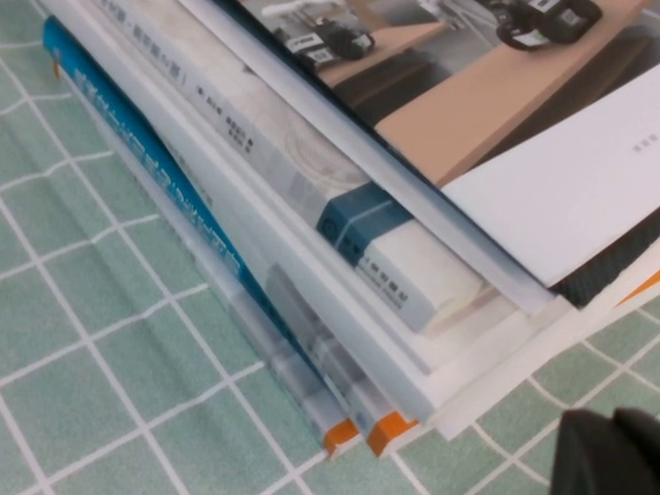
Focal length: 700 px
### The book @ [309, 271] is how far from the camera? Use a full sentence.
From the viewpoint of this photo, the book @ [309, 271] is 222mm away.

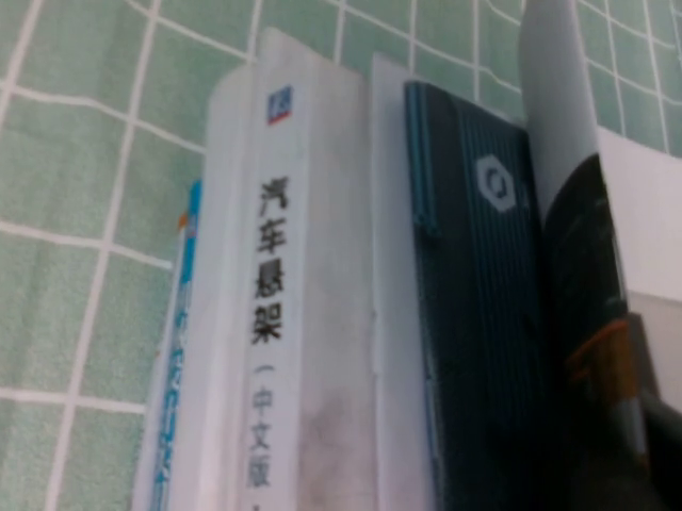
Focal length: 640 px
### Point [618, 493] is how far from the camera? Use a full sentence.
From the viewpoint of this photo, point [618, 493] is 81mm away.

